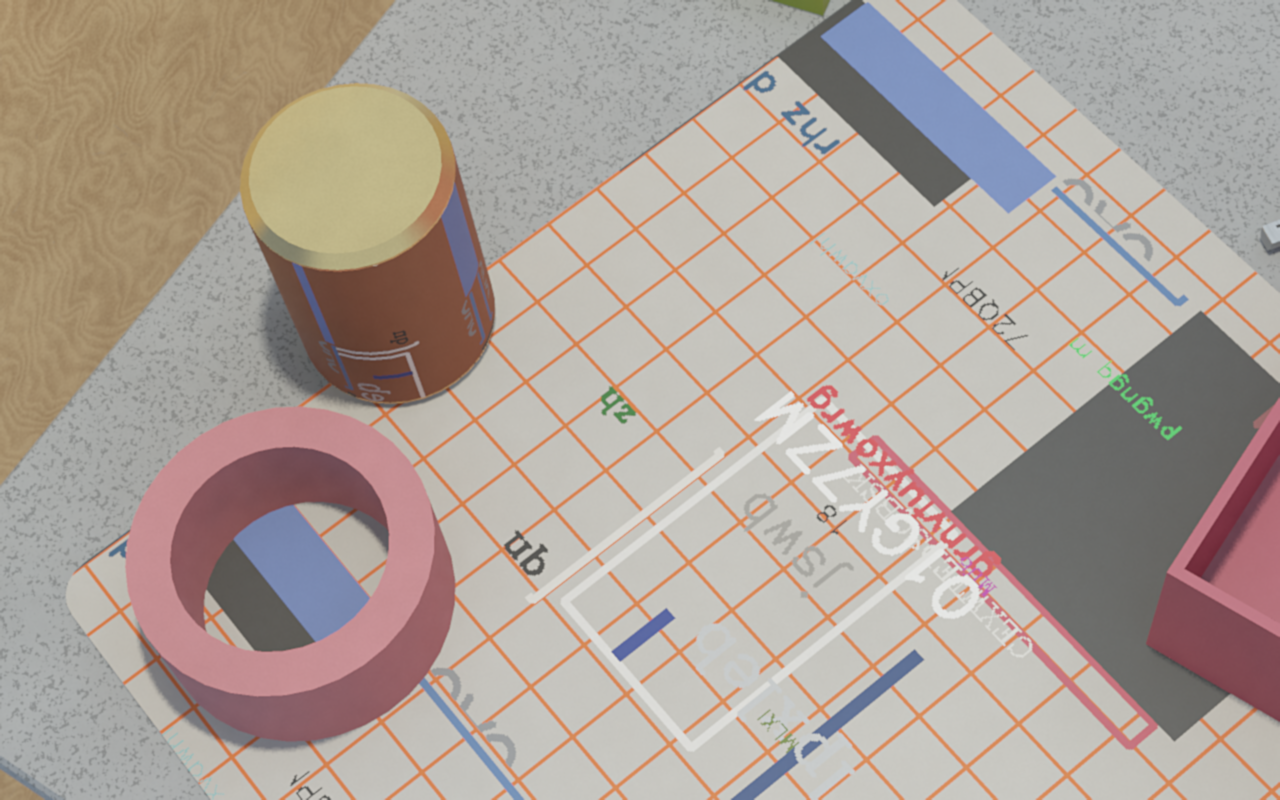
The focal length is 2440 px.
How far does the can at x=370, y=241 lie from the point of view of this shot (m)?
0.813 m
Taking 0.6 m as the threshold, is the spot at pixel x=1268, y=245 beyond it from the camera? Write 1 for yes and 0 for no.
1
please estimate depth for the spot at pixel x=48, y=205
In m, please.
1.185 m
How far does the camera sit from the spot at pixel x=630, y=409 (m)?
0.900 m
depth of the spot at pixel x=371, y=681
In m, please.
0.827 m
distance the spot at pixel x=48, y=205 and the can at x=370, y=241
In m, please.
0.424 m
What's the z-distance of the spot at pixel x=229, y=495 from the camera (m)?
0.867 m
How far does the spot at pixel x=195, y=489 sit from the spot at pixel x=630, y=409 (m)?
0.162 m
